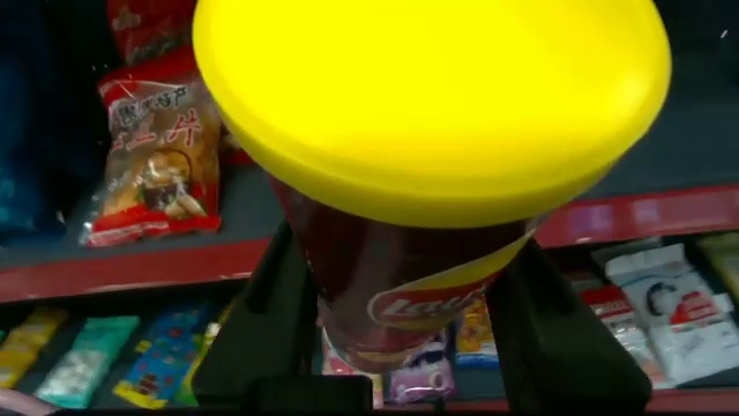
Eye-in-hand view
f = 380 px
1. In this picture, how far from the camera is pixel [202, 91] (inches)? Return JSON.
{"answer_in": 18.8}
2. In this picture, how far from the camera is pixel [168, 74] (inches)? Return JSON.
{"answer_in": 19.5}
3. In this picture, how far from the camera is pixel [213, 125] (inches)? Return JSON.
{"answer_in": 19.1}
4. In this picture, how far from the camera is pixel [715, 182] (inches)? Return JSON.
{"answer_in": 12.4}
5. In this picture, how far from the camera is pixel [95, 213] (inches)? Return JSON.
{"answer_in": 19.0}
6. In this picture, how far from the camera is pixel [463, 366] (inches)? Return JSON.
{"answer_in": 25.6}
